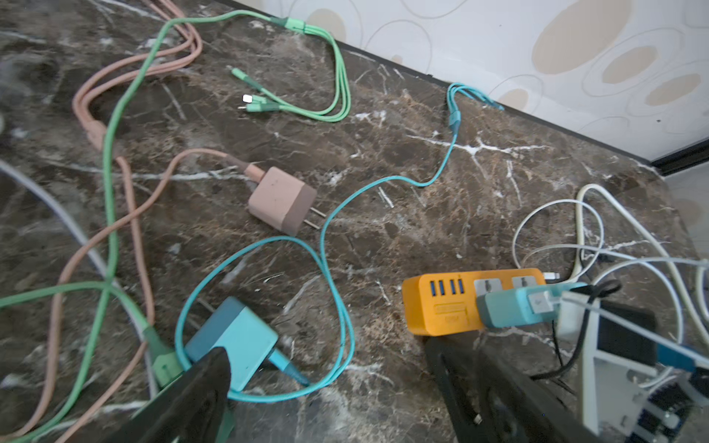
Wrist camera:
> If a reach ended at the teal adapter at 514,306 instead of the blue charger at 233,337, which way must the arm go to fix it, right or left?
left
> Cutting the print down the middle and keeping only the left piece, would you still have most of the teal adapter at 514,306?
no
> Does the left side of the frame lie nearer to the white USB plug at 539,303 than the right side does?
no
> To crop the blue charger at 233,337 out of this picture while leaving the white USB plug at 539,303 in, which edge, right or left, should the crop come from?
left
